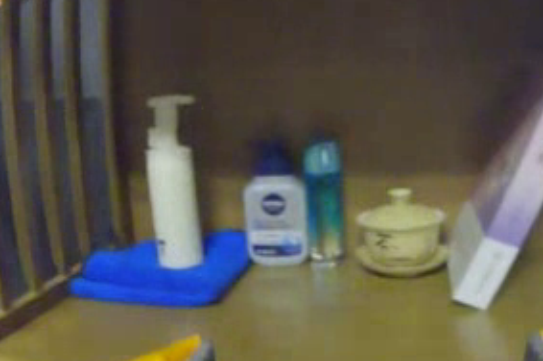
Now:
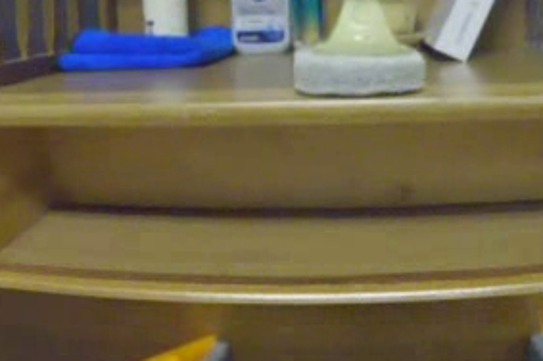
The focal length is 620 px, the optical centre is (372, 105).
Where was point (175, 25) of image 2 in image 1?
[187, 246]
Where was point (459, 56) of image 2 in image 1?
[480, 305]
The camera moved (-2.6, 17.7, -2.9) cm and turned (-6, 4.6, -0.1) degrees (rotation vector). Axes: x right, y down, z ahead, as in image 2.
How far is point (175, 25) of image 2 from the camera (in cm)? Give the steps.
In image 1: (187, 246)
Lens distortion: too large to triangulate
Estimated depth ≈ 57.5 cm
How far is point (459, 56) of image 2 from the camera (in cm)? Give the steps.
In image 1: (480, 305)
Lens distortion: too large to triangulate
Estimated depth ≈ 50.5 cm
